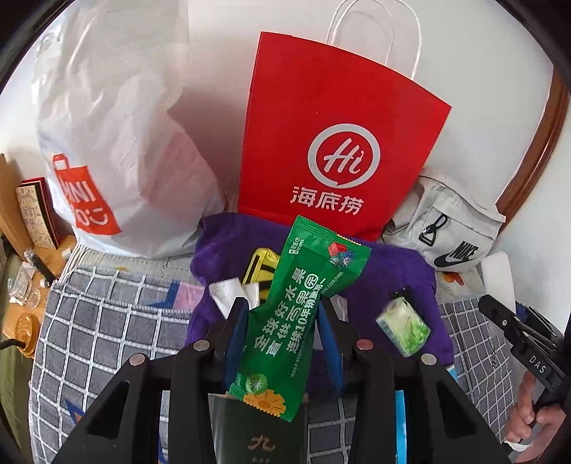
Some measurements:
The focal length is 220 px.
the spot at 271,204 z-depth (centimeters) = 29
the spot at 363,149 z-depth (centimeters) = 22
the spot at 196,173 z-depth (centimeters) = 22
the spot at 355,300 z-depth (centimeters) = 29
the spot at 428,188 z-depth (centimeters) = 28
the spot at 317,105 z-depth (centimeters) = 18
